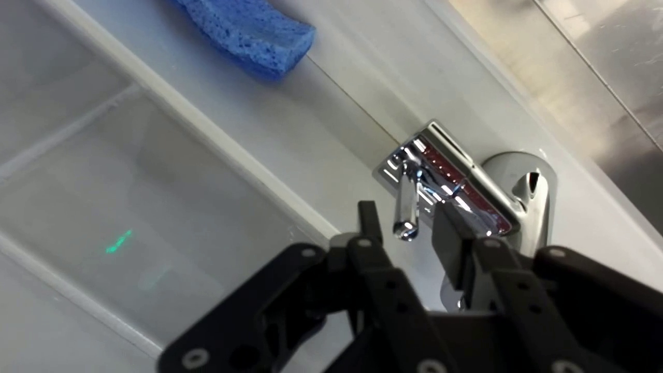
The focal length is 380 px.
(1) Tell me the distance from the viewpoint to the blue sponge. (Unit: centimeters)
Solution: 22.2 cm.
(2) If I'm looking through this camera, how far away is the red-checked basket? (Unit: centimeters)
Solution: I can't answer that: there isn't a red-checked basket in the photo.
(3) Which of the two, the spot at pixel (371, 20) or the thin lever pin, is further from the camera?
Solution: The spot at pixel (371, 20) is further away.
